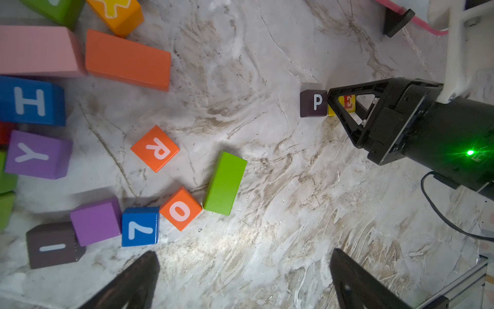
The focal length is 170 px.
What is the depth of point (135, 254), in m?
0.173
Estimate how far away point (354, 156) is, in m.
0.264
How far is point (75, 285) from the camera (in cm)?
15.9
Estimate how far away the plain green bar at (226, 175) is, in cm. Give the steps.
Actual size: about 5.9 cm
Edges: (215, 211), (234, 155)
Apparent size = sqrt((234 - 215)^2 + (211 - 155)^2) = 59 px
Distance = focal length * actual size / apparent size = 170 * 5.9 / 59 = 17.0 cm
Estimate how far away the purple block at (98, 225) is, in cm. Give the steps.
Actual size: about 3.1 cm
Edges: (92, 203), (103, 239)
Apparent size = sqrt((103 - 92)^2 + (239 - 203)^2) = 38 px
Distance = focal length * actual size / apparent size = 170 * 3.1 / 38 = 13.9 cm
